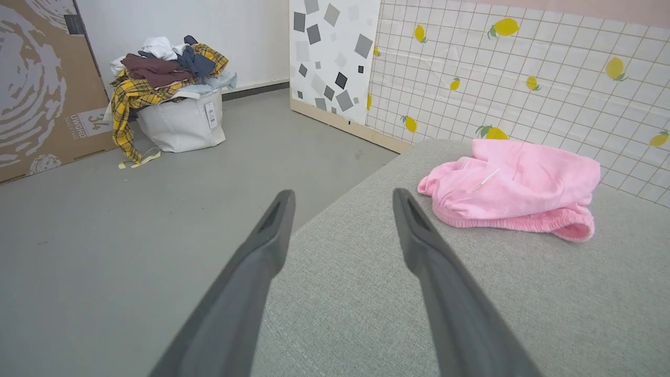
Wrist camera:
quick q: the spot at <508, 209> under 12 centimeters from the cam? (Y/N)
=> N
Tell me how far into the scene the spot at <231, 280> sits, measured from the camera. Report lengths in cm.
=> About 6.8 centimeters.
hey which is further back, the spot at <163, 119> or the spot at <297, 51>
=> I'd go with the spot at <297, 51>.
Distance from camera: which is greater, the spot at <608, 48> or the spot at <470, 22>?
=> I think the spot at <470, 22>.
